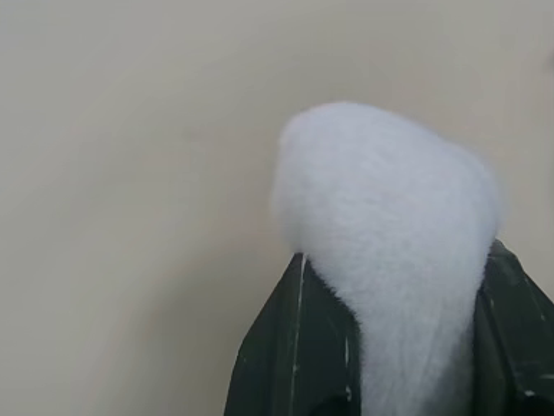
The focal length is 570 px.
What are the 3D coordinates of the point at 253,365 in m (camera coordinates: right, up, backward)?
(-0.002, -0.018, -0.067)

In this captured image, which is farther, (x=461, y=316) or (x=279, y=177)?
(x=279, y=177)

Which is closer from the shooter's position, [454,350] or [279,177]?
[454,350]

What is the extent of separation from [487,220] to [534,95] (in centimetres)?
12.5

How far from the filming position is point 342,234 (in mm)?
77

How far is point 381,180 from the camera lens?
8.0cm

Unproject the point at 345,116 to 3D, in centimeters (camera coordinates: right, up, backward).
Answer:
(1.1, 1.5, -9.1)

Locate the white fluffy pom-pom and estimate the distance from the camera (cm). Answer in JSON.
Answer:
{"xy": [389, 224], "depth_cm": 7.6}

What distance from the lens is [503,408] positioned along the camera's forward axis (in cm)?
6.1

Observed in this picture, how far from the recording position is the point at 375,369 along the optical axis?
0.07 meters

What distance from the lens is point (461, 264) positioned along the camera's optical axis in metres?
0.07

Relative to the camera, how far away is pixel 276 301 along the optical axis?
7.4 centimetres

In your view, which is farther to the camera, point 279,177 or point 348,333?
point 279,177

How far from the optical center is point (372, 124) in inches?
3.50

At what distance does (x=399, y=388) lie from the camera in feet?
0.23
